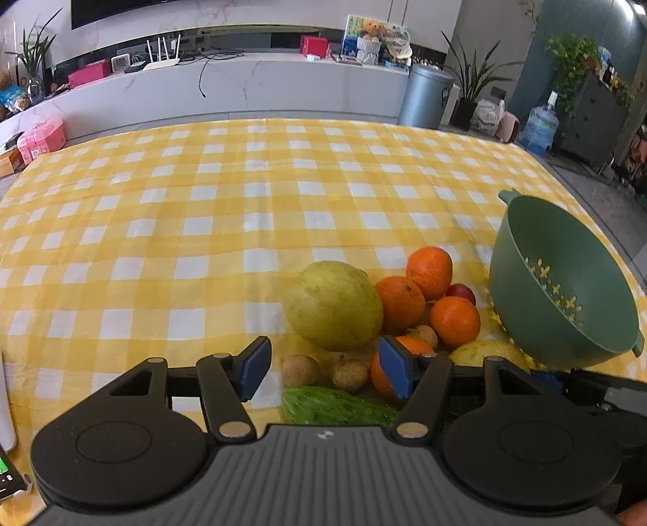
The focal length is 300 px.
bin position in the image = <425, 97>
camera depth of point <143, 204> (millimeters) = 298
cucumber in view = yes
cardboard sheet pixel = no cardboard sheet in view
